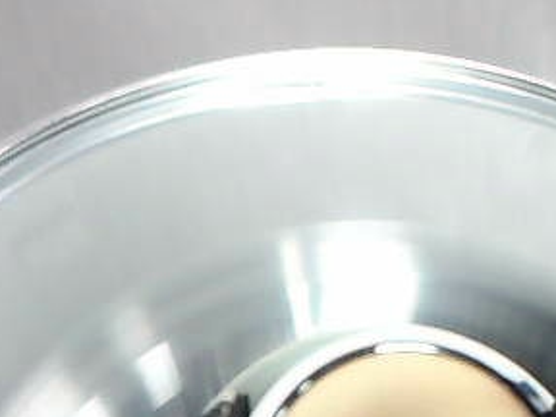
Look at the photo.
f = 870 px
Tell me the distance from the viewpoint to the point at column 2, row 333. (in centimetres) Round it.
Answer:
20 centimetres
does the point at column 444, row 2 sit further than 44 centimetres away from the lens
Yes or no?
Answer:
Yes
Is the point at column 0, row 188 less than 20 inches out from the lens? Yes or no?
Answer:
Yes
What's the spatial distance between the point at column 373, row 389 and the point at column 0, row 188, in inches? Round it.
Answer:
4 inches
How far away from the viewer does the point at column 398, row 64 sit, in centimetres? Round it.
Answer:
20 centimetres
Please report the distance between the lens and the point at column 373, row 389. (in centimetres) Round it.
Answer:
11 centimetres
